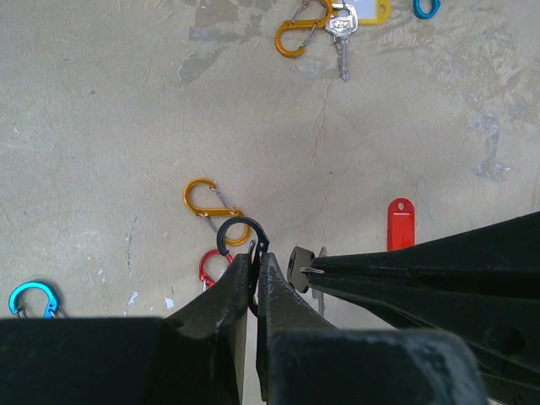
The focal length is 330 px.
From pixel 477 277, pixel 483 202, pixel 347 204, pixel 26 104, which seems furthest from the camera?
pixel 483 202

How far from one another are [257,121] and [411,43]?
0.454 feet

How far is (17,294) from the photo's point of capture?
0.18m

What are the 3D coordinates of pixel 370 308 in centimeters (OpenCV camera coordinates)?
(4.3, 4.6, 14.5)

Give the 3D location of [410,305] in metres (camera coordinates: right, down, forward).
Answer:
(0.047, 0.034, 0.112)

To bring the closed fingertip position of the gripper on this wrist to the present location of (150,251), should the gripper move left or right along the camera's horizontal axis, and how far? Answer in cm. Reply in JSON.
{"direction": "left", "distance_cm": 6.9}

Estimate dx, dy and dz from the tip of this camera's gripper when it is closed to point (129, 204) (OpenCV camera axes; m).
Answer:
(-0.081, -0.025, 0.053)

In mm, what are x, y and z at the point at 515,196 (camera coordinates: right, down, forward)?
(206, -8, 277)

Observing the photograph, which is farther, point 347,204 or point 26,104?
point 347,204

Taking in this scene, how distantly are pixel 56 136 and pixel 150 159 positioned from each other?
0.05 metres

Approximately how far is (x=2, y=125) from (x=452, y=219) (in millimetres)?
312

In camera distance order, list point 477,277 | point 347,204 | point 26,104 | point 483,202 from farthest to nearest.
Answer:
point 483,202 → point 347,204 → point 26,104 → point 477,277

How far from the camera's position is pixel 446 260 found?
4.31 inches

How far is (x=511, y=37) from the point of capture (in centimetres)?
27.5

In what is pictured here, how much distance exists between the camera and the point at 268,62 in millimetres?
222

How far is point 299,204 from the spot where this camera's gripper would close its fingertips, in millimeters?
88

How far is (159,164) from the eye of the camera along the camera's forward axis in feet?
0.67

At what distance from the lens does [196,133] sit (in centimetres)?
21.1

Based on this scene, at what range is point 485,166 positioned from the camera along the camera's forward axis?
26.9 centimetres

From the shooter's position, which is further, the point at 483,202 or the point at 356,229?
the point at 483,202

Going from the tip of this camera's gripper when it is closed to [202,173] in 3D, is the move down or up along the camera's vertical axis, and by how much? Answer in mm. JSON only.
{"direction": "up", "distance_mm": 45}

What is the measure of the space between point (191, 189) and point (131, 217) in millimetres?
40

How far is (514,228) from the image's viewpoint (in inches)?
3.86

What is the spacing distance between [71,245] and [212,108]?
0.12 metres

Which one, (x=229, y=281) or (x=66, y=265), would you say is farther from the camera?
(x=66, y=265)

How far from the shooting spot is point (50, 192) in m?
0.19

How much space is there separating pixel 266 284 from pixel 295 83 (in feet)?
0.55
